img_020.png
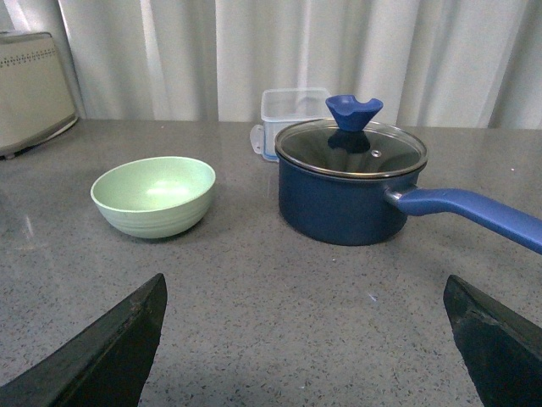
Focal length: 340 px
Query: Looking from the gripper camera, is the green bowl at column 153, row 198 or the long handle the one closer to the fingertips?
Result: The long handle
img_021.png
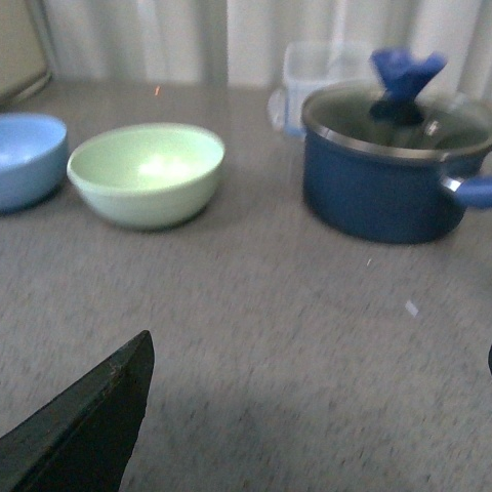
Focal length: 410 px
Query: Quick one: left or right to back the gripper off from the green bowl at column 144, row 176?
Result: Right
